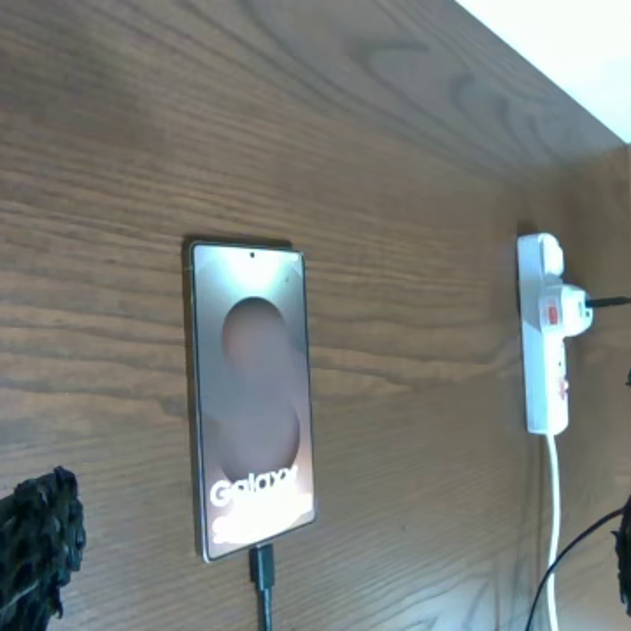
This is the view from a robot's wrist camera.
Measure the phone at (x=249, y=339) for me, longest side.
Roughly 0.159 meters at its longest.
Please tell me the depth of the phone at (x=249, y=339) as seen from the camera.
Maybe 0.309 meters.
